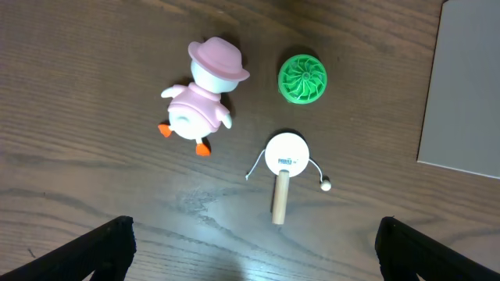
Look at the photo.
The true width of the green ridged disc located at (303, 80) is 5.2 centimetres.
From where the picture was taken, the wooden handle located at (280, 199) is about 28.1 centimetres away.
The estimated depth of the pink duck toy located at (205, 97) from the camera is 25.1 centimetres.
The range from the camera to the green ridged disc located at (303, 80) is 26.0 centimetres.
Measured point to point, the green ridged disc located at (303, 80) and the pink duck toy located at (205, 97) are 10.1 centimetres apart.
